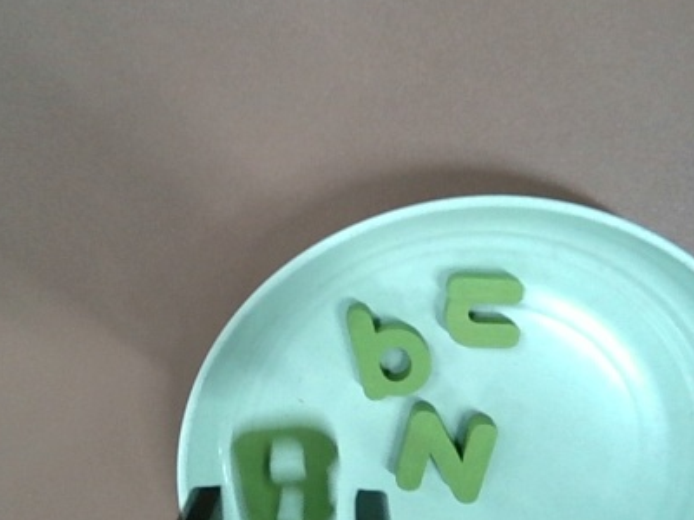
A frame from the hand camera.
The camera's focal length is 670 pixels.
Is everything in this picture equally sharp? No, the lower left is blurry.
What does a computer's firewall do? Filters network traffic to block unwanted connections.
What's the distance from my viewpoint to the pale green round plate at (x=639, y=390) (millimetres)? 217 mm.
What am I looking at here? It's a view from above of a pale green round plate with several green letter shapes on it, on a plain brownish surface, with dark gripper tips at the bottom edge.
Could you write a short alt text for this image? Green toy letters rest on a pale mint plate against a brownish surface.
